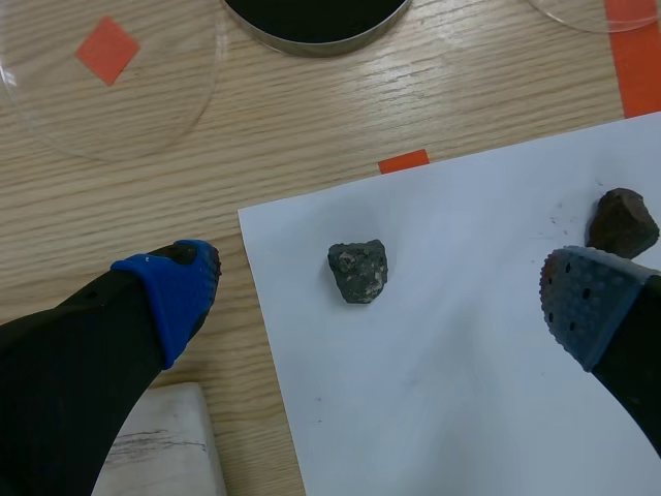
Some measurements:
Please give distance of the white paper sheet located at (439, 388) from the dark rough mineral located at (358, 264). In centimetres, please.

Somewhere around 6.7 cm.

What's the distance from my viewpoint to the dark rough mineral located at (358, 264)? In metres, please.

Maybe 0.146 m.

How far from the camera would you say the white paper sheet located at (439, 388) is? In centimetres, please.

That's 16.9 cm.

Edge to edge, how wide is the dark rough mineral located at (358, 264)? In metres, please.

Close to 0.019 m.

